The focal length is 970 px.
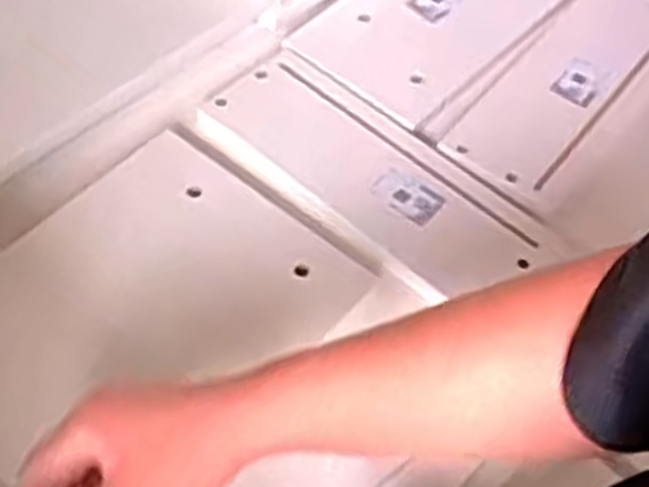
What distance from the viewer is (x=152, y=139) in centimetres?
83.0

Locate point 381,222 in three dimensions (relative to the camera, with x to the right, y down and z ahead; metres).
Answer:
(0.045, -0.016, 0.779)

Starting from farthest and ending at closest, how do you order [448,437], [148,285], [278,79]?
[278,79]
[148,285]
[448,437]

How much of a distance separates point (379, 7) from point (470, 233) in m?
0.28

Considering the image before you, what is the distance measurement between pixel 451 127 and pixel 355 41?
0.14 meters

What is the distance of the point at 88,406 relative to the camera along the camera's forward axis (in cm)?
53.1

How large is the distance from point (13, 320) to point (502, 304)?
1.260 ft

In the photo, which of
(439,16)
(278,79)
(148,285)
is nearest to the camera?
(148,285)

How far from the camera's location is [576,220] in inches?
31.76

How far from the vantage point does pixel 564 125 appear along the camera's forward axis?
0.87 m

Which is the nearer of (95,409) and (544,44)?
(95,409)

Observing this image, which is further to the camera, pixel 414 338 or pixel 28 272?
pixel 28 272

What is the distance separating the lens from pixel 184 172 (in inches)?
31.28

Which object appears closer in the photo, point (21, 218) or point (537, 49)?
point (21, 218)

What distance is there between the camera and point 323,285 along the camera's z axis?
74.2 cm

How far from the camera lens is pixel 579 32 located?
916 millimetres

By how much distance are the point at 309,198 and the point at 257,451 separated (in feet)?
1.00

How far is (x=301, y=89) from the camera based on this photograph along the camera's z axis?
0.86 metres

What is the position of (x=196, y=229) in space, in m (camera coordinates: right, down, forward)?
(-0.101, -0.011, 0.762)

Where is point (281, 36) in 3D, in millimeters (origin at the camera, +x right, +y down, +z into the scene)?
(-41, -197, 930)

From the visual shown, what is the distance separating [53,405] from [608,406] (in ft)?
1.34

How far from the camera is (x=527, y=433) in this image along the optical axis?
1.622ft

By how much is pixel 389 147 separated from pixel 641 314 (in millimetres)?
504
